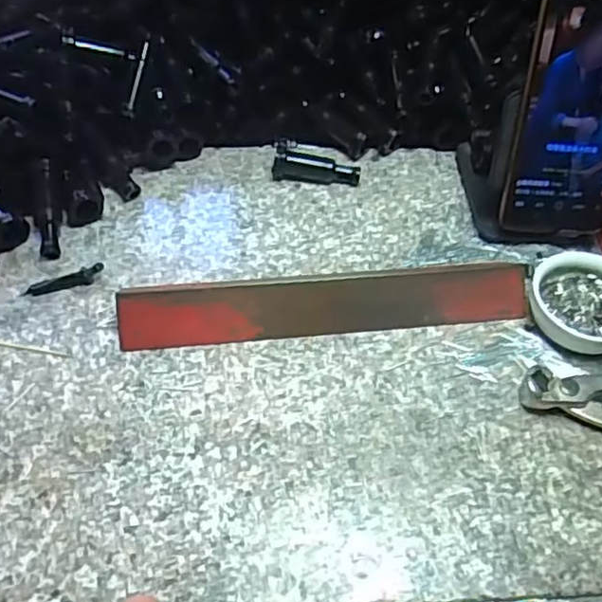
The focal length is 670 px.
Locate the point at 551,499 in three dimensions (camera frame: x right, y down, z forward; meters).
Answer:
(0.139, 0.110, 0.366)

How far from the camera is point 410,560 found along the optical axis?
0.341 metres

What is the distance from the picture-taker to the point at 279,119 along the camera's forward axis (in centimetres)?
55.3

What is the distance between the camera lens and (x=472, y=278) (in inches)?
17.26

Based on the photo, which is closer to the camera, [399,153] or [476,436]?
[476,436]

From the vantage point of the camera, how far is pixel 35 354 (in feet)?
1.361

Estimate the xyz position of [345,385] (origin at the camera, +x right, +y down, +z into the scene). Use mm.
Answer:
(27, 51, 407)

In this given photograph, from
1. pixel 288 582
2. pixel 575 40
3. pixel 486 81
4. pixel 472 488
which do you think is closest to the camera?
pixel 288 582

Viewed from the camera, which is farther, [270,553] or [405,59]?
[405,59]

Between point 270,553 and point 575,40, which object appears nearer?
point 270,553

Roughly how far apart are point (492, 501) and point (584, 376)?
10.0 centimetres

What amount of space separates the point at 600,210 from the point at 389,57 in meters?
0.211

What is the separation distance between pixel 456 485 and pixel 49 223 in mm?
316

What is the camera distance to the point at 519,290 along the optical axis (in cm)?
44.5

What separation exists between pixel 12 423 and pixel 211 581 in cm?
14.7

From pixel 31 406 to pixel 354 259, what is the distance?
22.9cm

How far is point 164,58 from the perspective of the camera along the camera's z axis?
53.7 centimetres

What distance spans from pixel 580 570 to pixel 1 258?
0.405m

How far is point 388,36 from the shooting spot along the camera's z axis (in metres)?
0.548

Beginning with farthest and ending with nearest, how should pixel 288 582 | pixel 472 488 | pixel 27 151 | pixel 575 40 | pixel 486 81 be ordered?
pixel 486 81 > pixel 27 151 > pixel 575 40 > pixel 472 488 > pixel 288 582

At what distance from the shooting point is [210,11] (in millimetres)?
529

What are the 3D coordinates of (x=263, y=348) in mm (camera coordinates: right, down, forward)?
(-24, 30, 421)

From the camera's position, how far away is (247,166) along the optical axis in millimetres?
536
